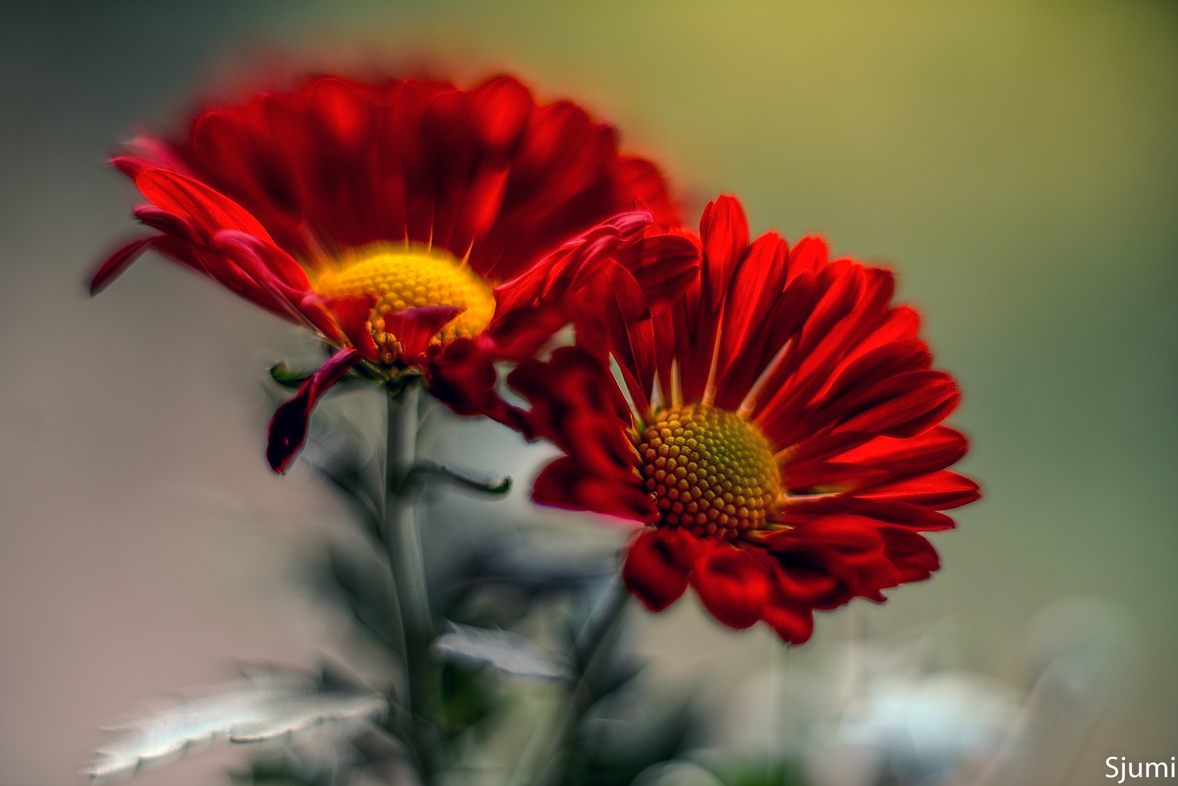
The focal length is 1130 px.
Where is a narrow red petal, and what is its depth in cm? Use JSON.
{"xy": [722, 243], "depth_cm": 10.0}
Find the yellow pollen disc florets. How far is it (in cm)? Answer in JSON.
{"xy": [411, 289], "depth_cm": 11.6}
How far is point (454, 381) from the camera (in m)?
0.087
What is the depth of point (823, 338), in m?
0.107
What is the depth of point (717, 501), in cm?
10.8
